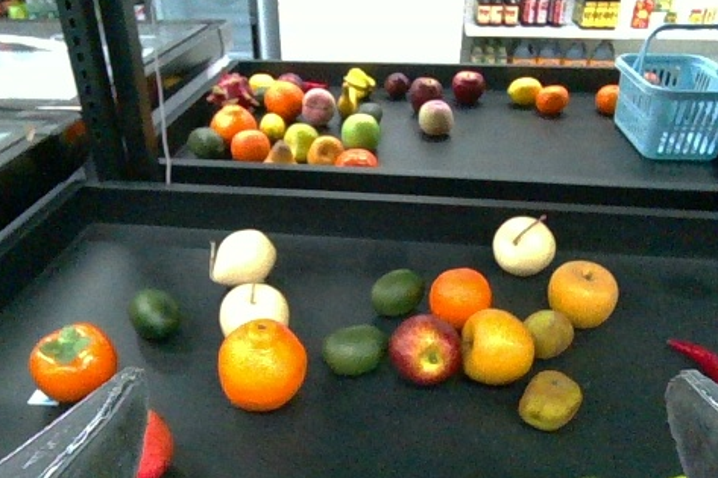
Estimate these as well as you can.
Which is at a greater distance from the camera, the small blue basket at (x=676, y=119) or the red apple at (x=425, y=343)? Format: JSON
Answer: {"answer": "small blue basket"}
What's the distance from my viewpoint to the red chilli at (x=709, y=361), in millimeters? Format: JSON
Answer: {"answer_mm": 700}
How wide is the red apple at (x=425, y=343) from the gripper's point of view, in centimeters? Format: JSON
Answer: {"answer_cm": 8.0}
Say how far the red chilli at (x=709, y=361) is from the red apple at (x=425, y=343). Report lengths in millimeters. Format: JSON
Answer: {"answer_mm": 339}
